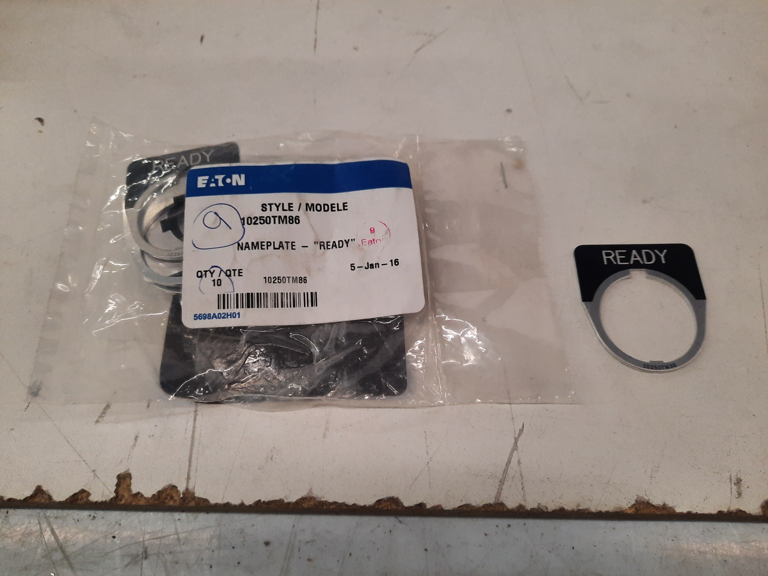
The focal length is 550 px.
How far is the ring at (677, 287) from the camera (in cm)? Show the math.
Endpoints: (583, 303), (706, 303)
True size: about 3.9 cm
Apparent size = 706 - 583 = 123 px
Distance = focal length * true size / apparent size = 550 * 3.9 / 123 = 17.4 cm
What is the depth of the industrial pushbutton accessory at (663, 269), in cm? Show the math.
Endpoints: (582, 302), (706, 302)
True size: about 3.9 cm
Apparent size = 706 - 582 = 124 px
Distance = focal length * true size / apparent size = 550 * 3.9 / 124 = 17.3 cm
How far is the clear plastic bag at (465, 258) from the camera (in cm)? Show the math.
Endpoints: (37, 346), (565, 349)
True size: about 17.4 cm
Apparent size = sqrt((565 - 37)^2 + (349 - 346)^2) = 528 px
Distance = focal length * true size / apparent size = 550 * 17.4 / 528 = 18.1 cm
